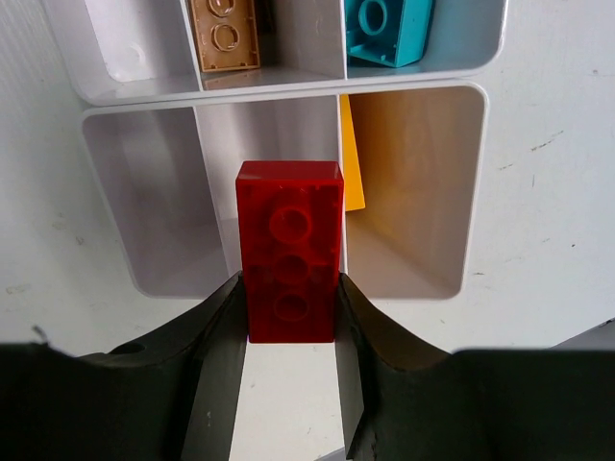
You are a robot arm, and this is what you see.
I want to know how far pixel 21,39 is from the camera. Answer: 19.1 centimeters
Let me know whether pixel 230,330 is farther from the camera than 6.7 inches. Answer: nope
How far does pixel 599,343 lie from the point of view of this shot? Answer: 52.3 centimeters
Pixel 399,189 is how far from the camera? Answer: 19.9 centimeters
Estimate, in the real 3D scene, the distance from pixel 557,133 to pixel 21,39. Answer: 38.6 centimeters
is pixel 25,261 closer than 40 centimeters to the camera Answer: yep
